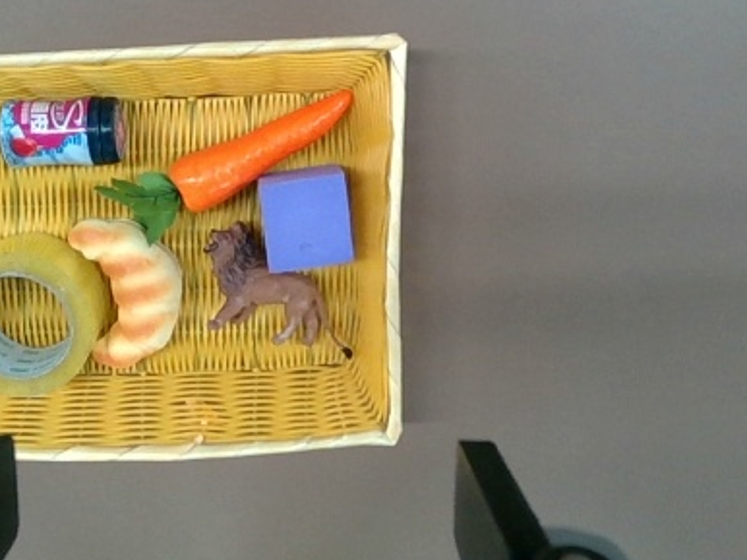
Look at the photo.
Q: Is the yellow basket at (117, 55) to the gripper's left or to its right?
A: Left
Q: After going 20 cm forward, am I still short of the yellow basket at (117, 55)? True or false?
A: True
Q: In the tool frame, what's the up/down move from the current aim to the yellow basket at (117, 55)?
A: 10.6 cm up
